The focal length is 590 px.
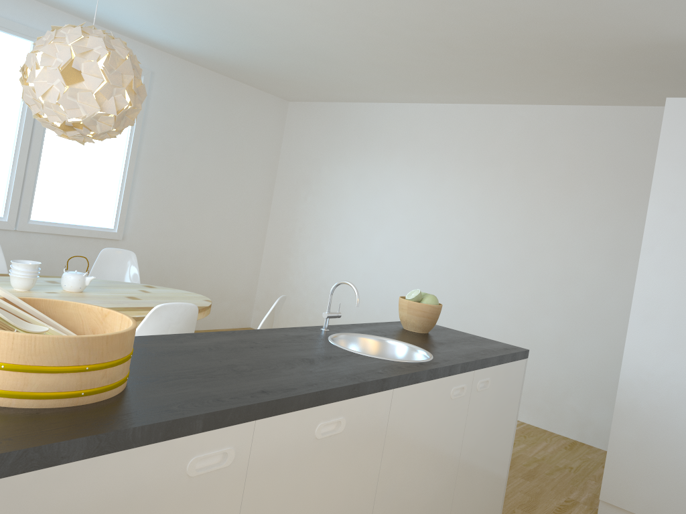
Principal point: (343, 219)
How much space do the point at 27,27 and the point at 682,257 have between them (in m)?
4.79

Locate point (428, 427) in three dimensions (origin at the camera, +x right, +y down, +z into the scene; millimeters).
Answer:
(297, 725, 2061)

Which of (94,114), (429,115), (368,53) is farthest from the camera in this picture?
(429,115)

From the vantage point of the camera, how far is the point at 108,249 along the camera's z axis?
15.1 feet

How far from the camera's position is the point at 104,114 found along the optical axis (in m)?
3.09

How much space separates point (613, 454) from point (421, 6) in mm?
2762

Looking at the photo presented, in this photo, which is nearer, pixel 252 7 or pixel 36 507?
pixel 36 507

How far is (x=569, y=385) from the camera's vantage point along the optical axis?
4782mm

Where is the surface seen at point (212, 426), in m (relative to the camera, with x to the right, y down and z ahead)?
(-0.28, 0.44, 1.25)

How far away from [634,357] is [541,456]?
50.4 inches

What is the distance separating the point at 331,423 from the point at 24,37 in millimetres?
4292

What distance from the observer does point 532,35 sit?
3.59m

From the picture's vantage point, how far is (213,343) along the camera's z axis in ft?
6.07

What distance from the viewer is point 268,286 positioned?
688 centimetres

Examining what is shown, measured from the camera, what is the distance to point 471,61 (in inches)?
169

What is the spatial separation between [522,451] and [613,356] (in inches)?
42.7

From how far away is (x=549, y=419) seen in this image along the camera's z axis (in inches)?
191

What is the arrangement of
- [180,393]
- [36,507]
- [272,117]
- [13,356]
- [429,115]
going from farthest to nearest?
[272,117] > [429,115] > [180,393] > [13,356] > [36,507]

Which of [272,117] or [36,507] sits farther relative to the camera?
[272,117]

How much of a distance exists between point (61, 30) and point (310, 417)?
2.55 meters

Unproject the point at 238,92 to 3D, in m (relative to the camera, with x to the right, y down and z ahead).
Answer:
(-1.12, -1.37, 6.36)

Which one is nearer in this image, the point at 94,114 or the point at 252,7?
the point at 94,114

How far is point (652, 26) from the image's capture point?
3.16 metres
